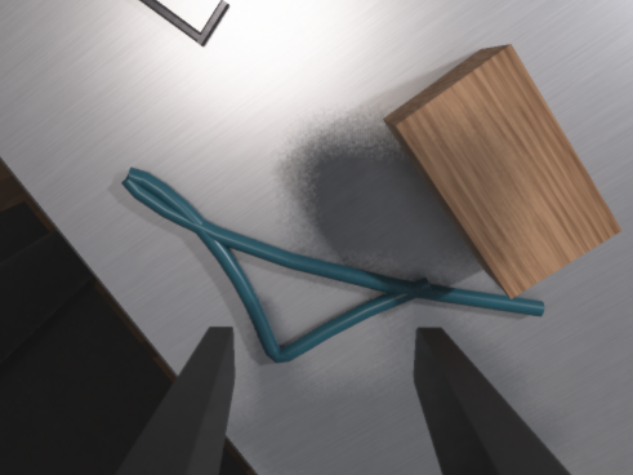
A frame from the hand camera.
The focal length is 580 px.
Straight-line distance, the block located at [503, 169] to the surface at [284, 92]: 82 millimeters.
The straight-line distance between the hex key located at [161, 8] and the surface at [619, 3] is 160 millimeters.
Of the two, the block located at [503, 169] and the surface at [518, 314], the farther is the surface at [518, 314].
